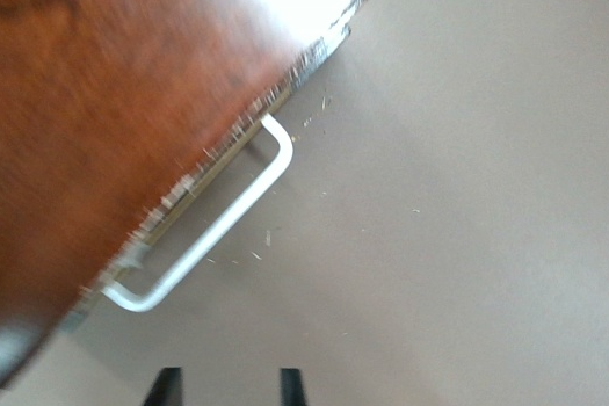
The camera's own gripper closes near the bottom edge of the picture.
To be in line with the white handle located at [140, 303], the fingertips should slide 3 inches to the left.
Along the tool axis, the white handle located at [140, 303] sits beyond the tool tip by 8 inches.
